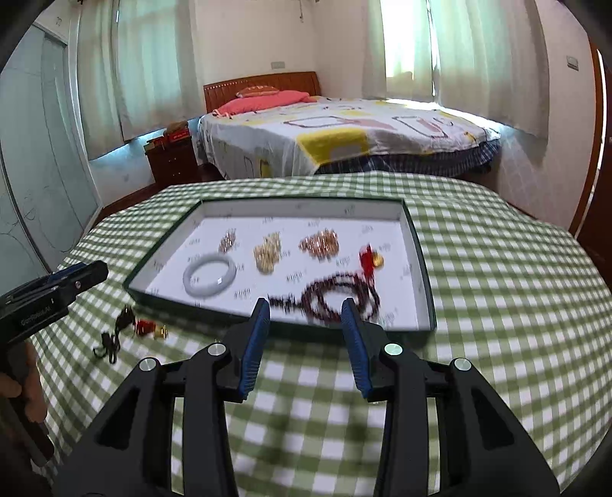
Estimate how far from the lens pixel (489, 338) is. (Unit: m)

0.16 metres.

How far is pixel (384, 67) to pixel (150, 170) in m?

2.45 metres.

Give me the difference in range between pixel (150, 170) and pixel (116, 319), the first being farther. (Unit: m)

1.78 metres.

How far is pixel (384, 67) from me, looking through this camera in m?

1.46 metres.

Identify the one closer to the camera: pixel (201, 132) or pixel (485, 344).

Pixel (485, 344).

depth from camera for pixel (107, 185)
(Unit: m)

1.77 metres.

